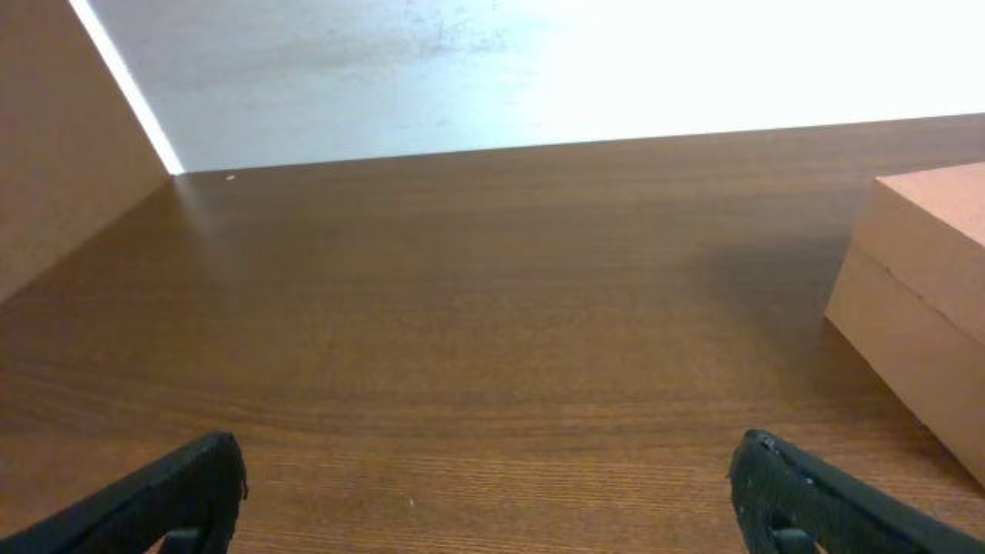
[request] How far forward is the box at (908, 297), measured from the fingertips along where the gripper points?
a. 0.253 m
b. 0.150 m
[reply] b.
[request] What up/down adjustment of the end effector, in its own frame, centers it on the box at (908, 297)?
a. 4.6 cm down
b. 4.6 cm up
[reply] a.
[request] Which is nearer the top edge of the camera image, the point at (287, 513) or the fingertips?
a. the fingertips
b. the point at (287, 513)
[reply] a.
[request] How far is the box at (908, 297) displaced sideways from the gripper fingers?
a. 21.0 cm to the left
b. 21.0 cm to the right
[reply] b.
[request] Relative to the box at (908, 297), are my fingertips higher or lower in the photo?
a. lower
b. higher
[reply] a.
